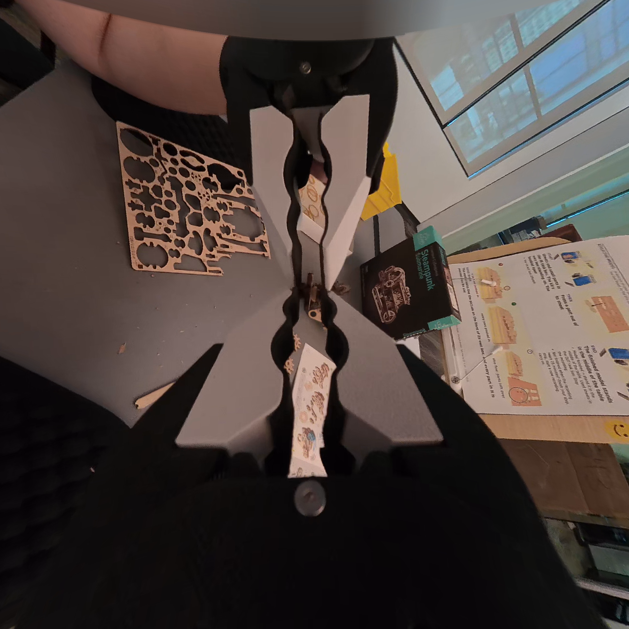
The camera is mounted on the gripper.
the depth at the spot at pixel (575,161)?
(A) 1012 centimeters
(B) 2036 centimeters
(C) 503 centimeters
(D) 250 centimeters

D

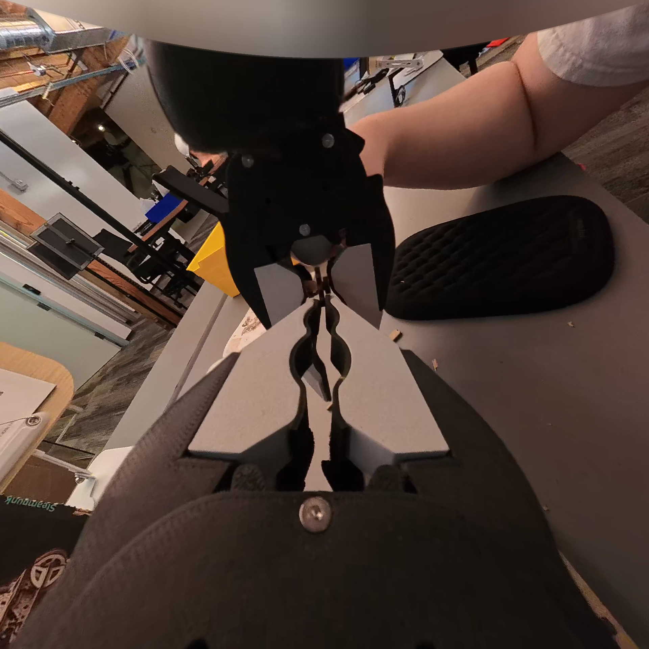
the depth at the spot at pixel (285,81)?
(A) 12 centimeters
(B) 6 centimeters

B

